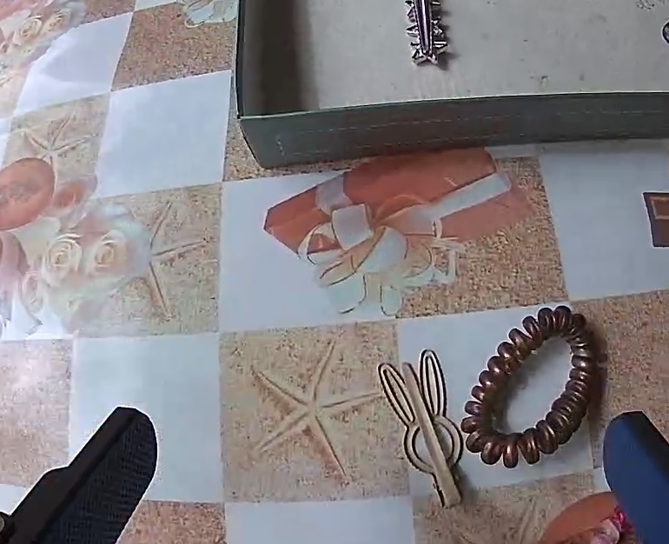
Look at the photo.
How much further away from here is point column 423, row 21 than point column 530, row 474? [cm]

5.8 cm

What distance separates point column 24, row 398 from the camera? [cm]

19.8 cm

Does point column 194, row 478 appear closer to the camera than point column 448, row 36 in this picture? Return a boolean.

true

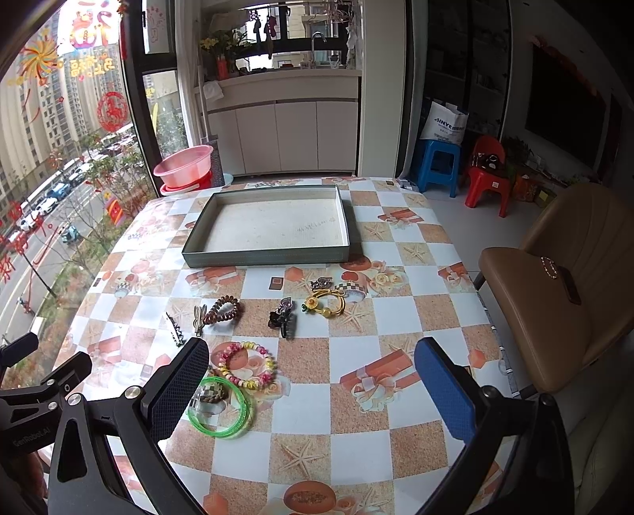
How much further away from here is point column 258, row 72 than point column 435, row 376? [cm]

138.7 cm

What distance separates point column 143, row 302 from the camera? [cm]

35.5 cm

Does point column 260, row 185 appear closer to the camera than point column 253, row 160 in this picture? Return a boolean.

true

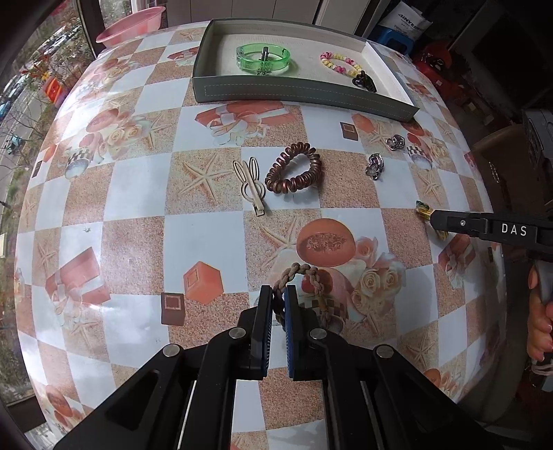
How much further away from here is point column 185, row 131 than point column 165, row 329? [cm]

4.1 cm

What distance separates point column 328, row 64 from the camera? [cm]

23.1 cm

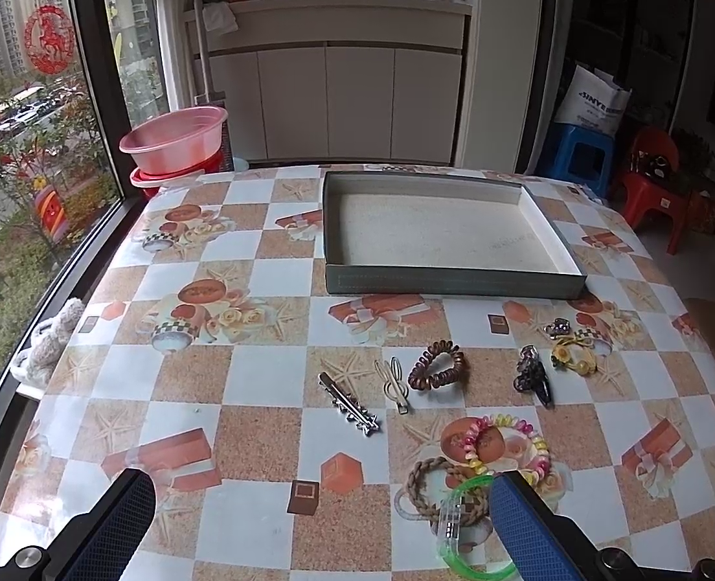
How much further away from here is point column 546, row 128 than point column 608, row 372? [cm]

121.4 cm

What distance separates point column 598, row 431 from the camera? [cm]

29.1 cm

